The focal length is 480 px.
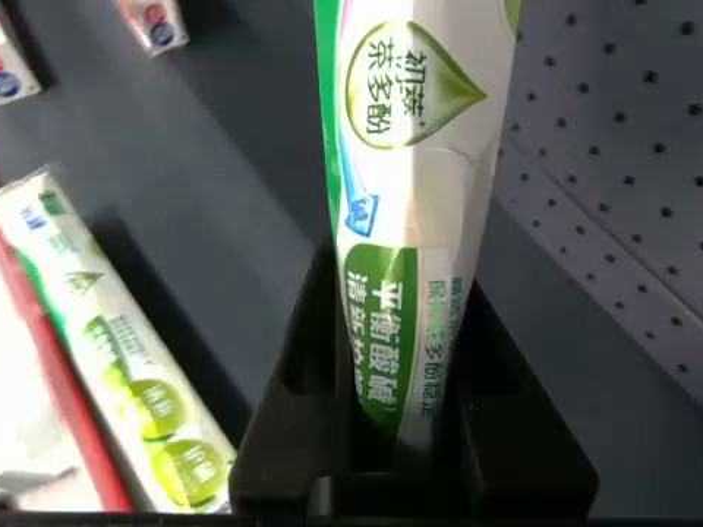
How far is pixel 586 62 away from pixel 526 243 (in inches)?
5.02

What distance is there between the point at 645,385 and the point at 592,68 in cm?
19.3

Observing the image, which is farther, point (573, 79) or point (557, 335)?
point (557, 335)

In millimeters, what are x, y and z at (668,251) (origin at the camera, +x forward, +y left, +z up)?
(257, -173, 7)

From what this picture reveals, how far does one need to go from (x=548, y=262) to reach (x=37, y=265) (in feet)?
1.015

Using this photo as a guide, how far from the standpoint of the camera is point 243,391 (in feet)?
0.906

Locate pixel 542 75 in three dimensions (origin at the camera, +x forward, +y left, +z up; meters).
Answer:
(0.270, -0.109, 0.108)

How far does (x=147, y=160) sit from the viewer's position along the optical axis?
0.367 metres

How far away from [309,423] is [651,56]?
0.240 m

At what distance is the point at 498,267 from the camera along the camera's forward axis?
324 millimetres

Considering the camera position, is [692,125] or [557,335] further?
[557,335]

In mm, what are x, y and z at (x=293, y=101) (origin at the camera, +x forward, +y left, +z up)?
(402, 50, 137)

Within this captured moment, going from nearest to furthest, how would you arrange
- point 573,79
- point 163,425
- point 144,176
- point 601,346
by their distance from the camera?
1. point 163,425
2. point 573,79
3. point 601,346
4. point 144,176

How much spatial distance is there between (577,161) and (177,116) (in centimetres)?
30.5

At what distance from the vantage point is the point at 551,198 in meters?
0.306

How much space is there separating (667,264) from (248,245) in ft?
0.846

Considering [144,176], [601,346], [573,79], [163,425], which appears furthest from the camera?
[144,176]

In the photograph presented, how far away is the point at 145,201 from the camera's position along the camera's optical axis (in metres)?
0.346

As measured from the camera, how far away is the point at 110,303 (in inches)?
9.11

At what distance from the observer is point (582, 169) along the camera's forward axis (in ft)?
0.912

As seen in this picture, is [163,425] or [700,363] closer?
[163,425]

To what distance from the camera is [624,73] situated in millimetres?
233

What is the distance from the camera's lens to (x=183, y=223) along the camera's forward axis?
1.110 ft
